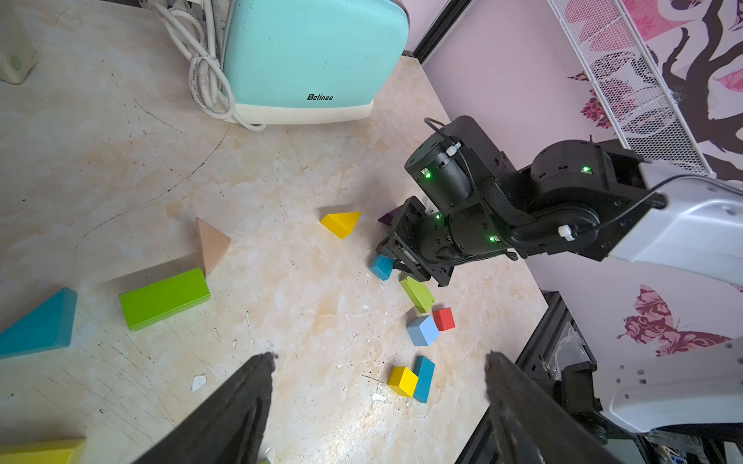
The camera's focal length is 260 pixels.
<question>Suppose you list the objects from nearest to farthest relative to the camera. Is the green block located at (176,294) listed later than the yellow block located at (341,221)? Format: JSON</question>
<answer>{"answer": "no"}</answer>
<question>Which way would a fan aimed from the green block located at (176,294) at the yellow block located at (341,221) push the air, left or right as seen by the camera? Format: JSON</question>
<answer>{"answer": "right"}</answer>
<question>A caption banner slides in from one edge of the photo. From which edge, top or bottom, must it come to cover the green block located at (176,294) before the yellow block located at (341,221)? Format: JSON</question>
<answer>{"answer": "bottom"}</answer>
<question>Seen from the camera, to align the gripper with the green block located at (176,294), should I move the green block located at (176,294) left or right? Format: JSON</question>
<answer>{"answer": "right"}</answer>
